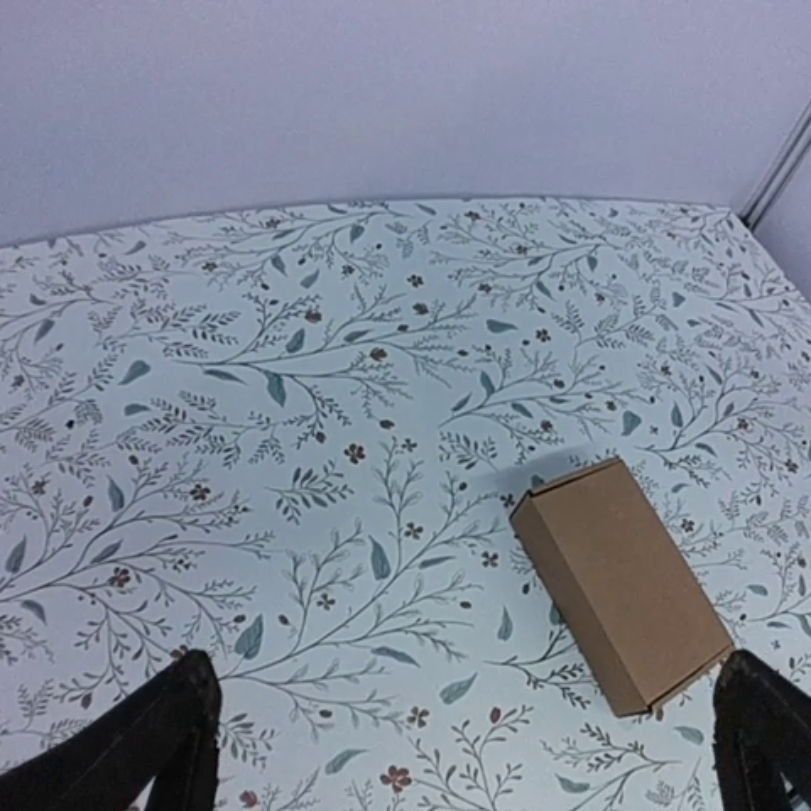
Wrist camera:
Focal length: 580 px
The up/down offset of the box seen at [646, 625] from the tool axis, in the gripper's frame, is 21.5 cm down.
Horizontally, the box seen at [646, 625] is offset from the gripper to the right.
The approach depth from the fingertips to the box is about 20.7 cm.
